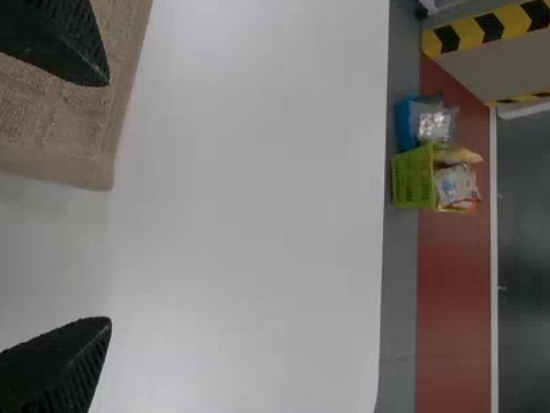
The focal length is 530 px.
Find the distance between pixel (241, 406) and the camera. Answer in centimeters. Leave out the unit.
30.6

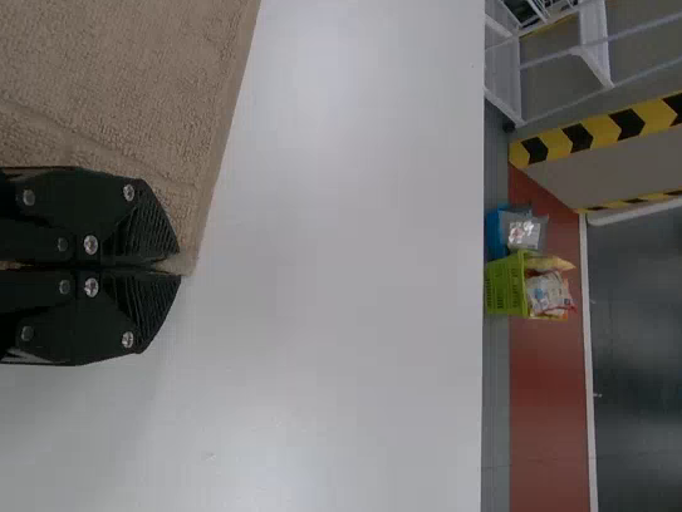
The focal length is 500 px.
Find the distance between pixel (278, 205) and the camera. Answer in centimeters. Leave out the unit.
25.8

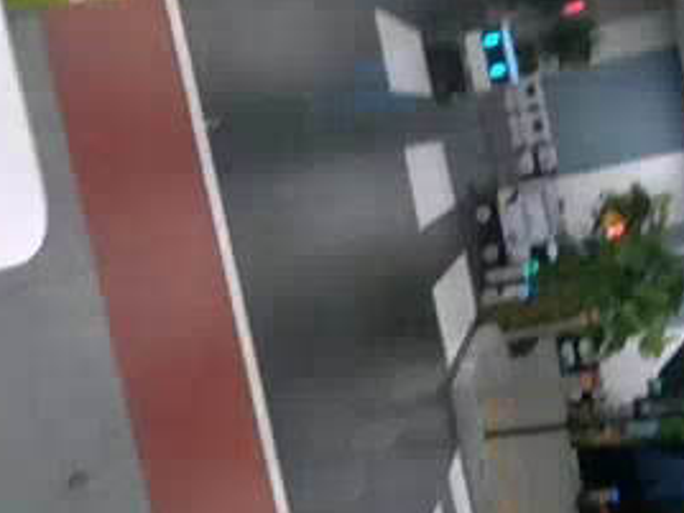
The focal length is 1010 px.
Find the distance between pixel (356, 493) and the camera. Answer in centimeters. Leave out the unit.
408.1

